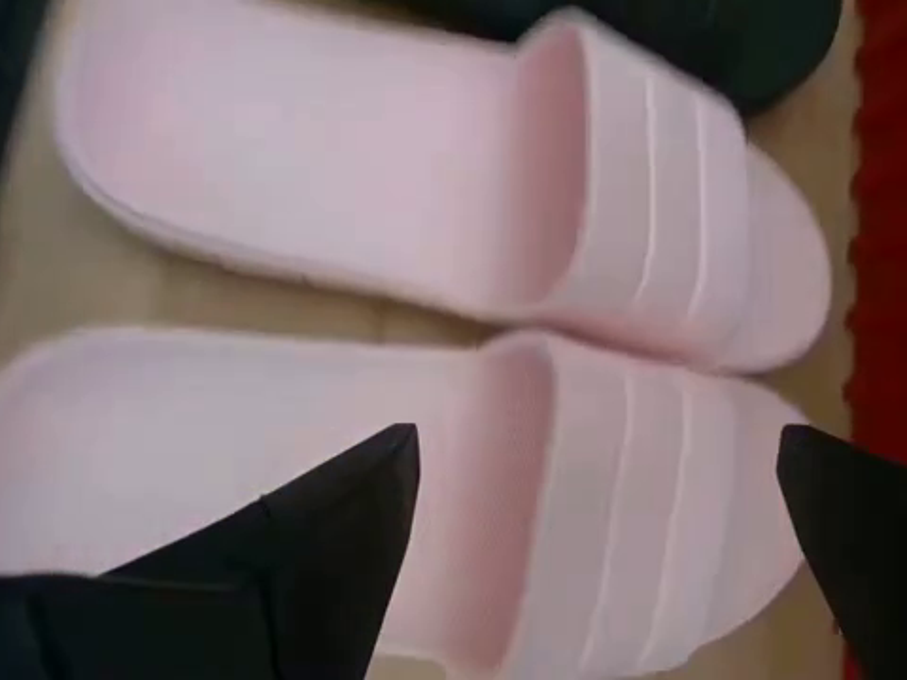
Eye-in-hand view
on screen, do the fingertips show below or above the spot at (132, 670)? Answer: above
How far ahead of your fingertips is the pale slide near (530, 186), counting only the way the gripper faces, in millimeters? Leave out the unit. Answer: 101
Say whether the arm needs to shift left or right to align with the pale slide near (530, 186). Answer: left
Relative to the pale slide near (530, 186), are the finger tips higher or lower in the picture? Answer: lower
